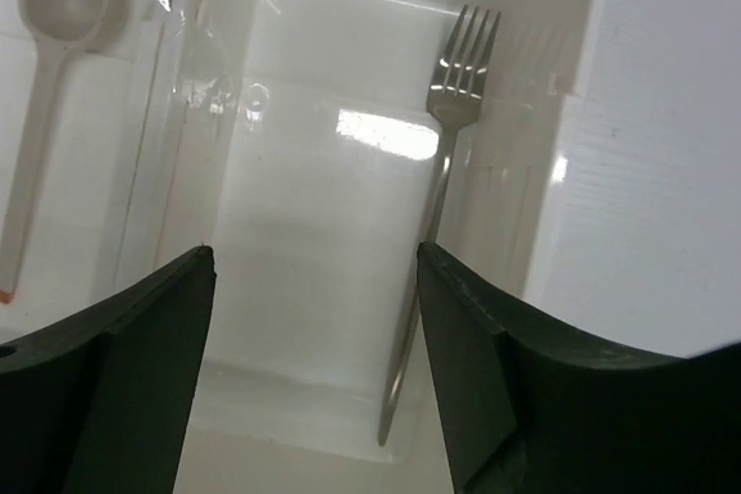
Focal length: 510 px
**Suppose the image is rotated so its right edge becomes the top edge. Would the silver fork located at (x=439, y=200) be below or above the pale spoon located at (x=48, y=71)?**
Above

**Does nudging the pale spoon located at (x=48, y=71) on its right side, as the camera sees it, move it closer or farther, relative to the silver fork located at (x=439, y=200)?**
Farther

